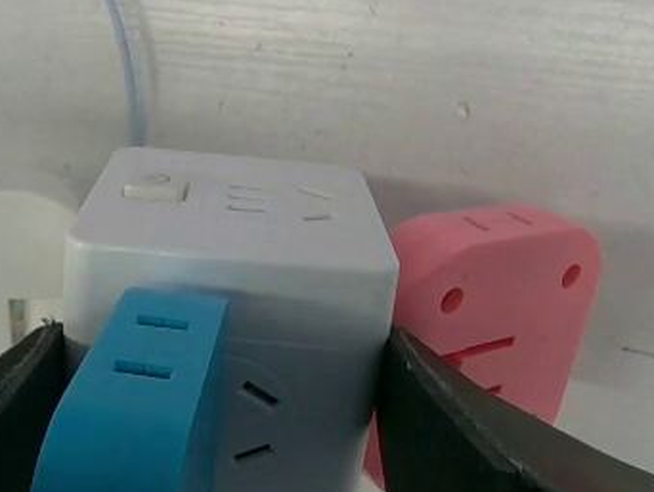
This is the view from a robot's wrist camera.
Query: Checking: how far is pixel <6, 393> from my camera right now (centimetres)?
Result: ~10.1 cm
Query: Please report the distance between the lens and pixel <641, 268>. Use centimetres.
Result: ~21.4 cm
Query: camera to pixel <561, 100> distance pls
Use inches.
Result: ~8.4 in
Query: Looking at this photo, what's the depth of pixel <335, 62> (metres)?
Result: ~0.234 m
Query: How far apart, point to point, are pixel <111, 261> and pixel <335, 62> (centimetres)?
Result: ~13.2 cm
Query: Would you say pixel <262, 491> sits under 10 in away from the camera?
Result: yep
